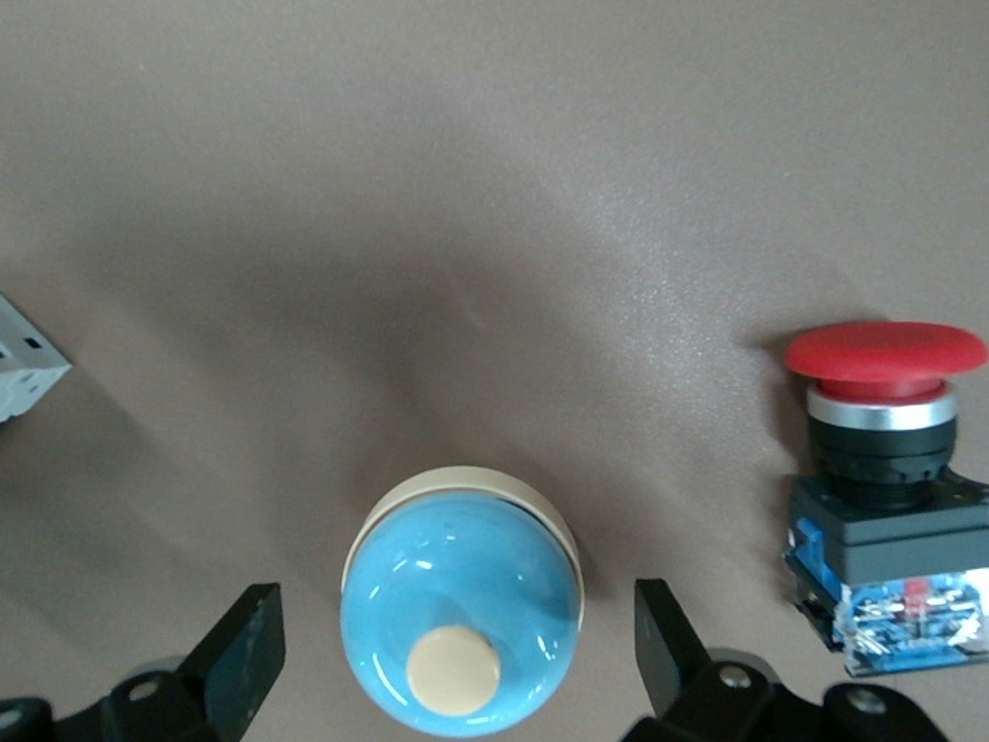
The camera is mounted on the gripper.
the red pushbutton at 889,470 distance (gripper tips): 0.109 metres.
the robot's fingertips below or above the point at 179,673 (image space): Above.
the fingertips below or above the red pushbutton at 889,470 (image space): Below.
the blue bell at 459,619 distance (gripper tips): 0.038 metres.
